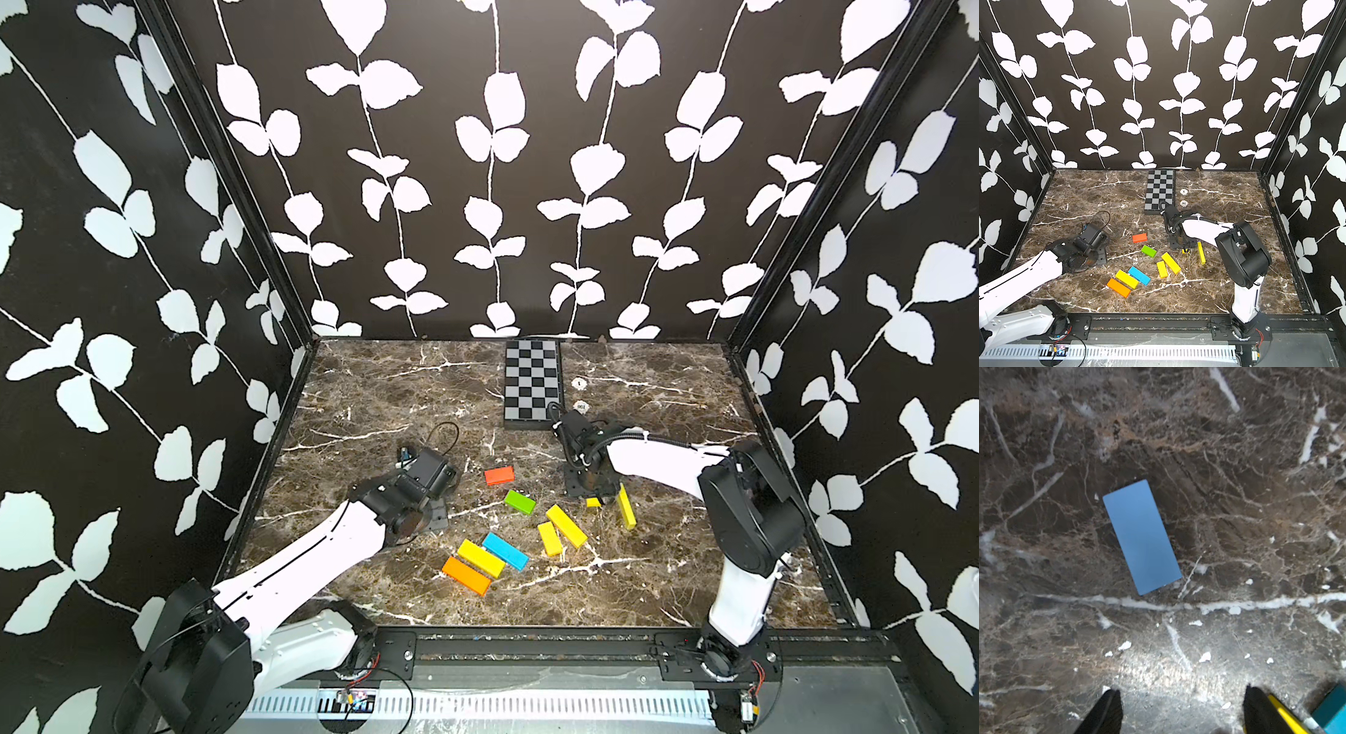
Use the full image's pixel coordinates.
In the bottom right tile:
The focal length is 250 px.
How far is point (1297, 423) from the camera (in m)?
0.168
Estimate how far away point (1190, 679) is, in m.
0.169
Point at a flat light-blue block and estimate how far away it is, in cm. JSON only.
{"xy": [1141, 536], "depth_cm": 15.0}
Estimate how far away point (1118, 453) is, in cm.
16.2
